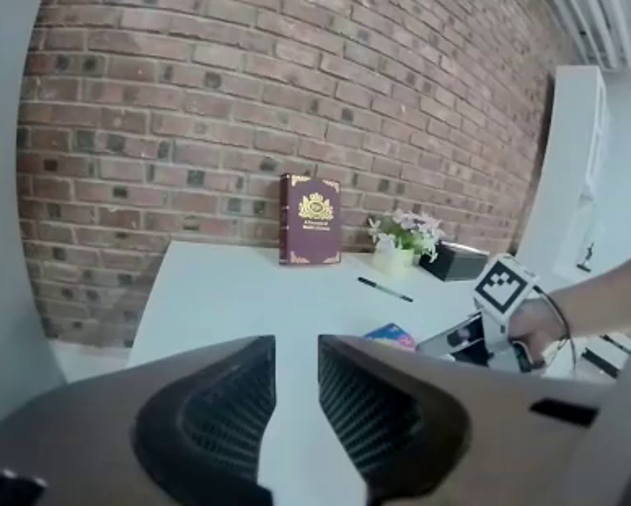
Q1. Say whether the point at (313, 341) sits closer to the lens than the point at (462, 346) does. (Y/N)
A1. N

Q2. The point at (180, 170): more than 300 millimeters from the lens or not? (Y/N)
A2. Y

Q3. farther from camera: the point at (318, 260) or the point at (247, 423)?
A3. point at (318, 260)

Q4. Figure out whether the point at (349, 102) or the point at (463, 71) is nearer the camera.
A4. point at (349, 102)

